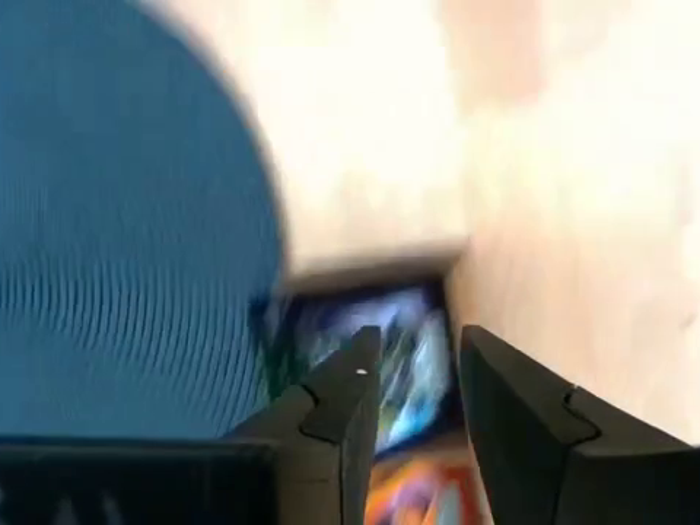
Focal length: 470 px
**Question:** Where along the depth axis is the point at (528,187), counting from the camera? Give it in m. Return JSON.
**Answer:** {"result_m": 0.214}

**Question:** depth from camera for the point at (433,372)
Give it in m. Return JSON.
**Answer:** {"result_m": 0.187}

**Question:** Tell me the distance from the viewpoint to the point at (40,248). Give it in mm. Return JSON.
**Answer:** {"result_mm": 265}

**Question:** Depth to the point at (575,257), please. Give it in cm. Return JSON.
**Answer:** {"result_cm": 21.1}

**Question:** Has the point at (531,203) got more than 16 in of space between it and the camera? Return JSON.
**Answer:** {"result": false}

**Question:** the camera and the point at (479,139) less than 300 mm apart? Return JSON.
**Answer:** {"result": true}

